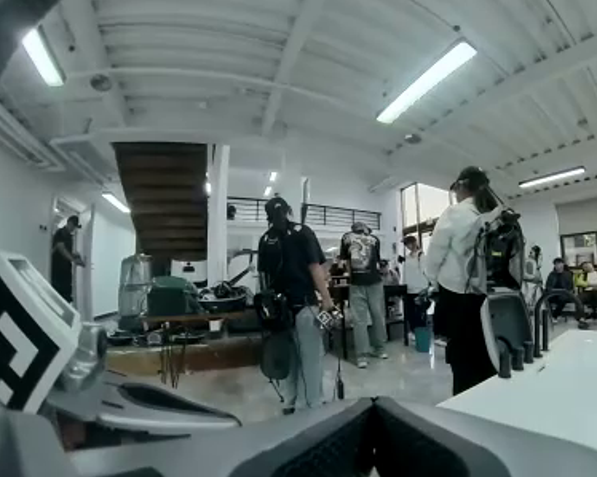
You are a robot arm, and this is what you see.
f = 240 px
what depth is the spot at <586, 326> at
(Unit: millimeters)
Approx. 1814mm.
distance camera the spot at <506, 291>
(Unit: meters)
Approx. 0.865m.
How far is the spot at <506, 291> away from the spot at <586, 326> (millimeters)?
Approx. 3567mm.
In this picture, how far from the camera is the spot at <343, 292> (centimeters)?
Approx. 275.6cm.
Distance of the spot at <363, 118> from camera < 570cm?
Yes.
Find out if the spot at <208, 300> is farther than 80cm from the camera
Yes.
